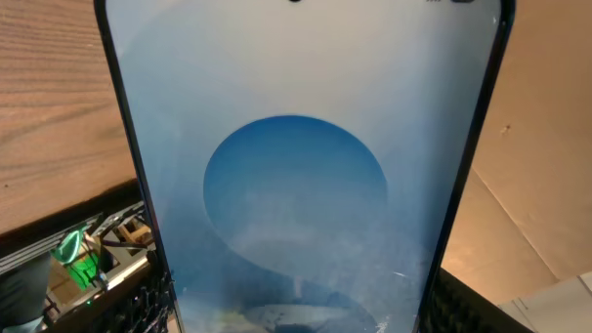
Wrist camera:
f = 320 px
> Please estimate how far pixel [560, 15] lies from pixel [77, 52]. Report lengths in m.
approximately 0.913 m
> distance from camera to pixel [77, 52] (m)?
approximately 0.167 m
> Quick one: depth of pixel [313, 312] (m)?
approximately 0.089 m
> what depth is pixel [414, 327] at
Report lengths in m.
approximately 0.090 m
